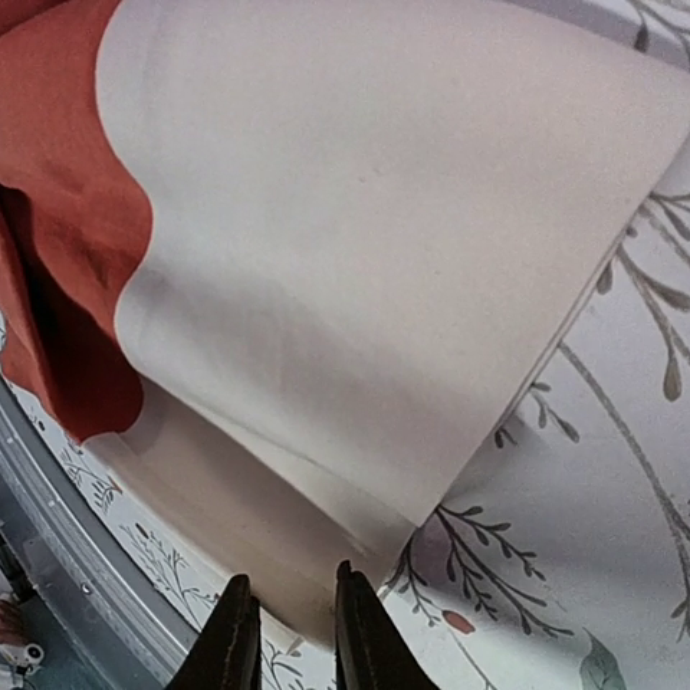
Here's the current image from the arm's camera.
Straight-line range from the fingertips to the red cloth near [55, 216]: 10.4 cm.
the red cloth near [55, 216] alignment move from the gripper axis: Left: 5.9 cm; up: 6.9 cm.
